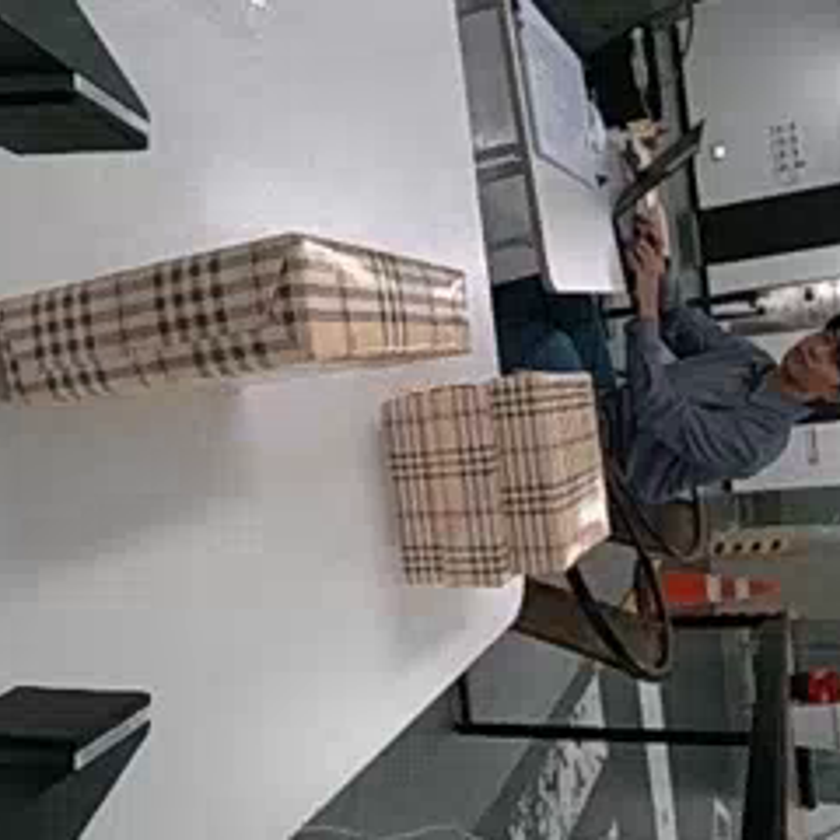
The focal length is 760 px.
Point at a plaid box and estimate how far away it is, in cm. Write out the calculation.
Pixel: (285, 302)
Edge pixels: (220, 250), (235, 375)
Span in pixels = sqrt((235 - 220)**2 + (375 - 250)**2) = 126 px
Actual span ~ 3.0 cm
Distance from the camera = focal length * actual span / span in pixels = 760 * 3.0 / 126 = 18.1 cm
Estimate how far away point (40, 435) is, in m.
0.225
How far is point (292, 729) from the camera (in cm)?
31.7
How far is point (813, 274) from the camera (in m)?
7.511
